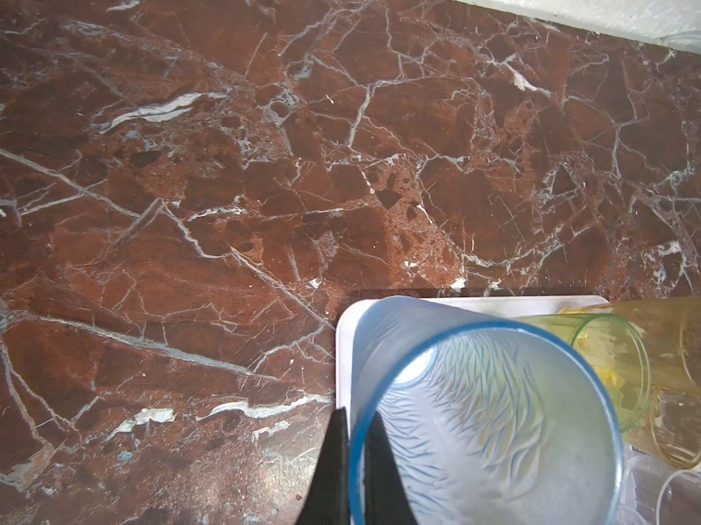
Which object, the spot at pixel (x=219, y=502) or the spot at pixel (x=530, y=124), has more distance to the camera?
spot at pixel (x=530, y=124)

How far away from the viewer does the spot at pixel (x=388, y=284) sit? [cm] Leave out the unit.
33.7

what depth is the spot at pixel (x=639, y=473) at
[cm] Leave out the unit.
29.9

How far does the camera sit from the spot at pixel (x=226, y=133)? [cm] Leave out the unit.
32.0

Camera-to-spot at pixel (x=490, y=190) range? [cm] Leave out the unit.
38.0

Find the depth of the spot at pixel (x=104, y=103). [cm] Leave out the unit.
29.9

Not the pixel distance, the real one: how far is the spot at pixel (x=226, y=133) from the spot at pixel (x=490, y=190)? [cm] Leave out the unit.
32.4

